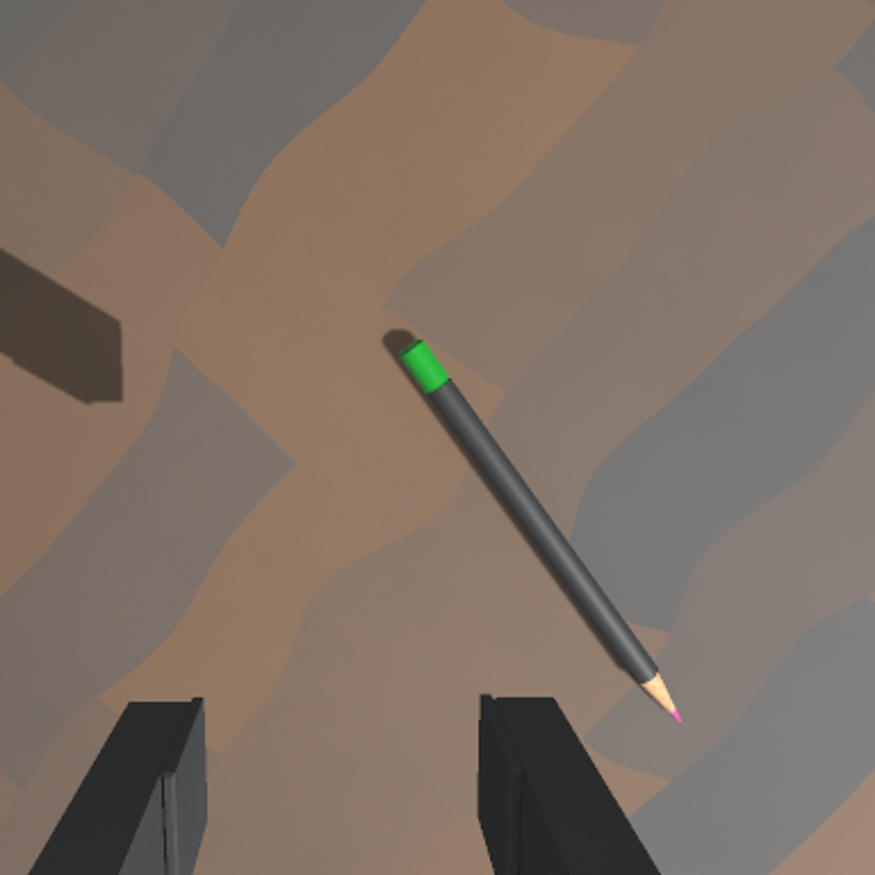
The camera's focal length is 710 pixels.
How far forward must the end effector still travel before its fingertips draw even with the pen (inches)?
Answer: approx. 3.8 inches
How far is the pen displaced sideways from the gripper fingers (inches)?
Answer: right: 2.2 inches
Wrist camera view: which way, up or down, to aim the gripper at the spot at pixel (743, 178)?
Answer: up
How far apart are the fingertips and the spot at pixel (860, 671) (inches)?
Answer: approx. 7.9 inches
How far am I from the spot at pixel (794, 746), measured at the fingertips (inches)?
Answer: approx. 7.6 inches
